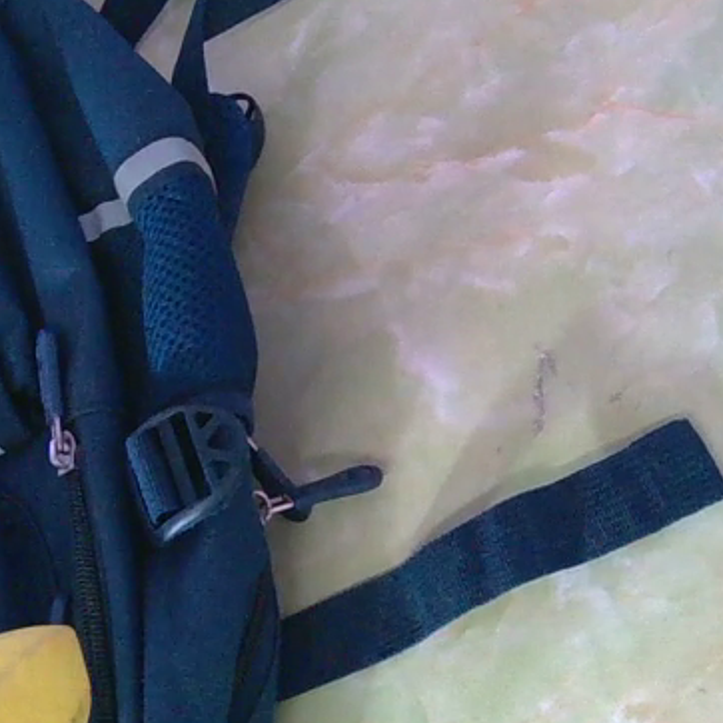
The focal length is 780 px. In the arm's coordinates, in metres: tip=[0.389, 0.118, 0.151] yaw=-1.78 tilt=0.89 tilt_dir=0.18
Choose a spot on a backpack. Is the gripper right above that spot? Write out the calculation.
Backpack: pixel (6, 354)
Where the gripper would land: (635, 650)
Gap right in the picture ≈ -0.173 m
Gap up in the picture ≈ 0.093 m
Picture right, in the arm's axes = (cos(yaw), sin(yaw)) = (cos(-1.78), sin(-1.78)) = (-0.208, -0.978)
Picture up, in the arm's axes = (-sin(yaw), cos(yaw)) = (0.978, -0.208)
Move = gap right × picture right + gap up × picture up = -0.173 × (-0.208, -0.978) + 0.093 × (0.978, -0.208) = (0.127, 0.150) m
New position = tip + move = (0.389, 0.118) + (0.127, 0.150) = (0.516, 0.268) m
Distance to move = √(0.127² + 0.150²) = 0.197 m
Lined up (within 0.02 m)? 0.197 ≥ 0.02, so no
